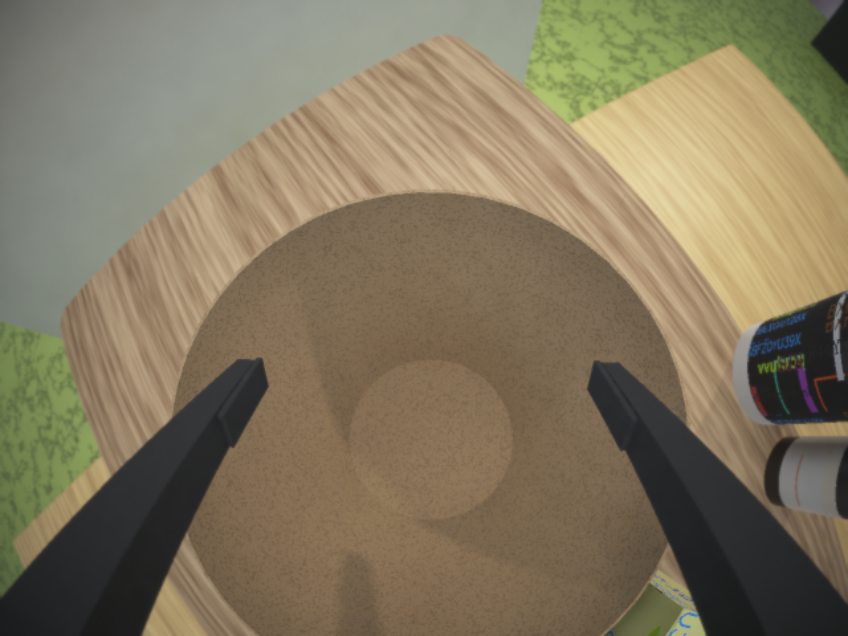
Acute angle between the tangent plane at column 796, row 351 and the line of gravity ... 0°
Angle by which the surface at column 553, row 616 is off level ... 70°
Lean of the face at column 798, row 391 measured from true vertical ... 0°
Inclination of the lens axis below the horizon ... 77°
